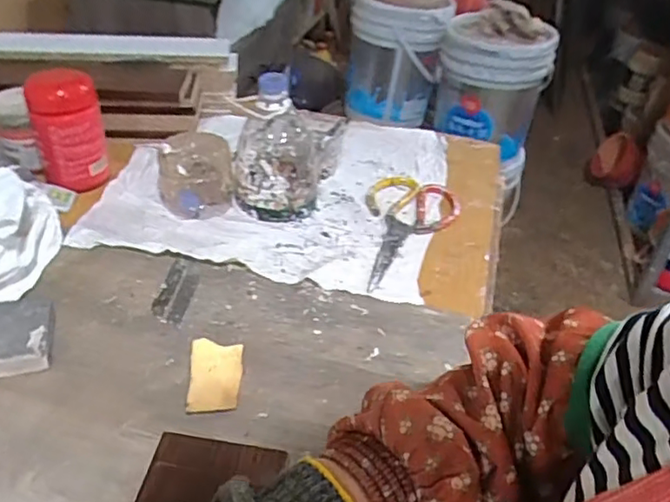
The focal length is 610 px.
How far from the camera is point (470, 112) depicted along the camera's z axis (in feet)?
5.161

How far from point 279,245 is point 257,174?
9.5 cm

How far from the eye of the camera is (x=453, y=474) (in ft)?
1.038

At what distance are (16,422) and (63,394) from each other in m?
0.042

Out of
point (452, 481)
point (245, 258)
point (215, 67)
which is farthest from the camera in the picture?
point (215, 67)

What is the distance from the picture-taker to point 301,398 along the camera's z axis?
0.532 metres

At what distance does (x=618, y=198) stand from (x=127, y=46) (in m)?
1.489

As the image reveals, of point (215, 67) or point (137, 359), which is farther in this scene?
point (215, 67)

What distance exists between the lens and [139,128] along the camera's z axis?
89.1 centimetres

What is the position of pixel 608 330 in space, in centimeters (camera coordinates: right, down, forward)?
(14.9, 4.3, 33.8)

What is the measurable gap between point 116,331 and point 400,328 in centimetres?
27.9

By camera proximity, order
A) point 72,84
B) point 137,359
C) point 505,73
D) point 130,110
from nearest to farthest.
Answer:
point 137,359
point 72,84
point 130,110
point 505,73

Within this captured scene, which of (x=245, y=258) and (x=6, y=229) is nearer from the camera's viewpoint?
(x=6, y=229)

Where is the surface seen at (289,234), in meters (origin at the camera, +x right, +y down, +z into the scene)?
(-0.054, -0.019, 0.725)

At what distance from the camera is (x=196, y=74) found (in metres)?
1.023

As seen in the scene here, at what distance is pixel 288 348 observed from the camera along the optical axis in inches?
22.56

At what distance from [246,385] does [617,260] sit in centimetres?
171.5

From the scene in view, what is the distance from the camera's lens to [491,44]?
1.446 m

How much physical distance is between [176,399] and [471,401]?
27.7cm

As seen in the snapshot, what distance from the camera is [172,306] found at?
1.997 feet

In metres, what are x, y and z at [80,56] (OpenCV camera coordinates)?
(-0.469, -0.359, 1.096)

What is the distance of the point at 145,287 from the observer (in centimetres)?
63.2

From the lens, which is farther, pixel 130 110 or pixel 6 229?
pixel 130 110
